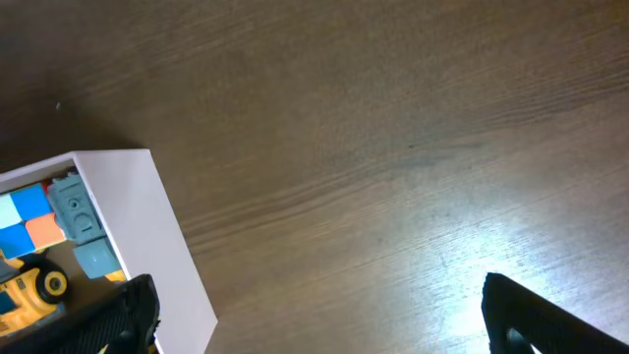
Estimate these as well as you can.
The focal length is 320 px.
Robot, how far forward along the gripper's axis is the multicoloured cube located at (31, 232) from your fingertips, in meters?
0.137 m.
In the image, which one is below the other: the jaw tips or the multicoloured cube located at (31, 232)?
The jaw tips.
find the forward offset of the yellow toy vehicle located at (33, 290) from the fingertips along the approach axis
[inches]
5.2 in.
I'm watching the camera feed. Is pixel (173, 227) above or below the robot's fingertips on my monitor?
Above.
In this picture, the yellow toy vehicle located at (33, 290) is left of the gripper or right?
Left.
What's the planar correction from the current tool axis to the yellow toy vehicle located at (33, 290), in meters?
Left: 0.239 m and down: 0.131 m.
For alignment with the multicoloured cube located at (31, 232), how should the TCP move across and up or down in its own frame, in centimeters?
Left: 22.5 cm and down: 7.5 cm.
